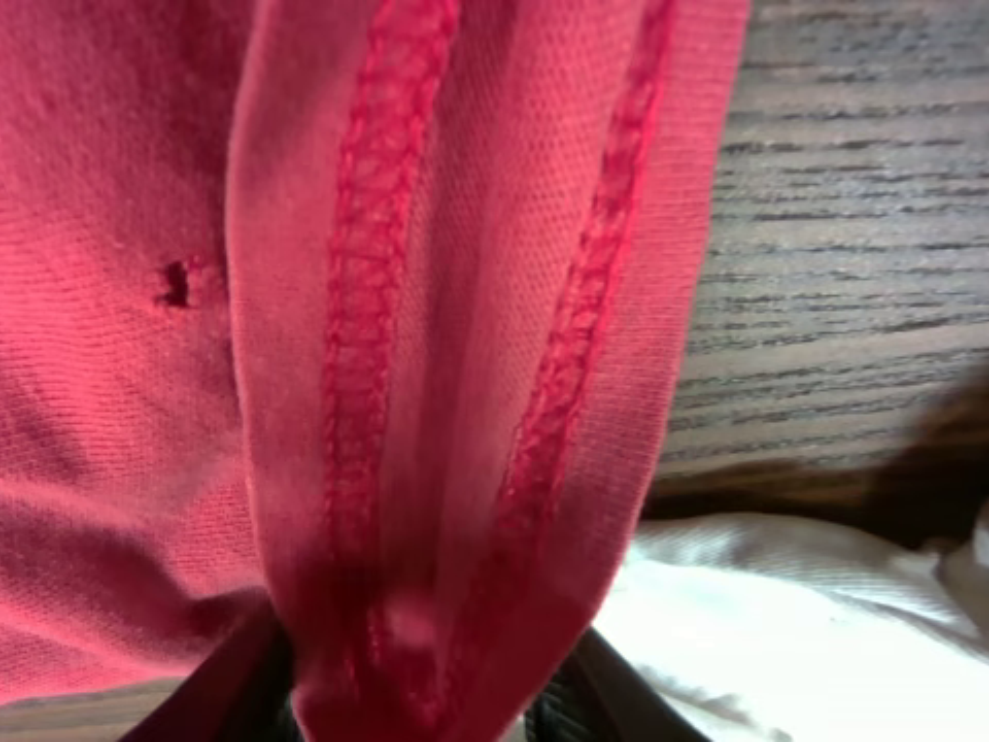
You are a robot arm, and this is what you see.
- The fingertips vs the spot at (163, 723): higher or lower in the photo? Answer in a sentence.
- In the photo, the fingertips appear higher than the spot at (163, 723).
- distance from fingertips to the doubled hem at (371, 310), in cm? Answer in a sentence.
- The straight-line distance between the gripper tips and the doubled hem at (371, 310) is 5.0 centimetres.
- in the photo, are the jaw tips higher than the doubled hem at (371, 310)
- No.
